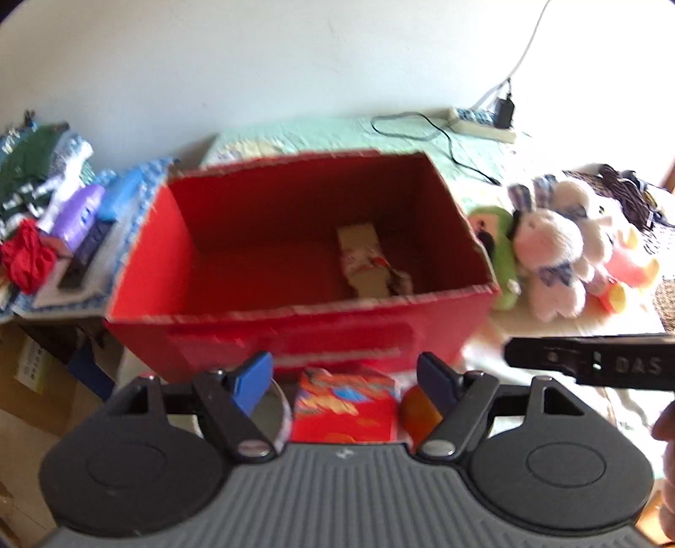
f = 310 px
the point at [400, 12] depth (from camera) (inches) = 18
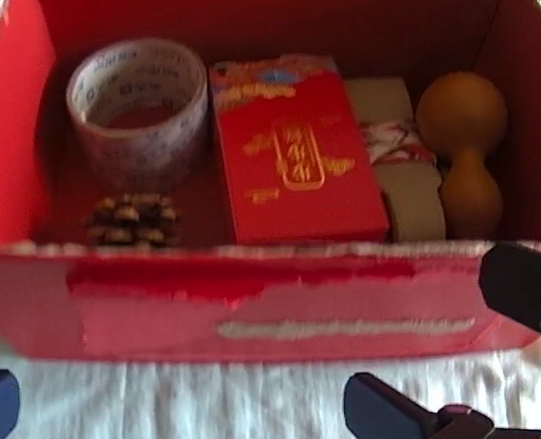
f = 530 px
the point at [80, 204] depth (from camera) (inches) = 12
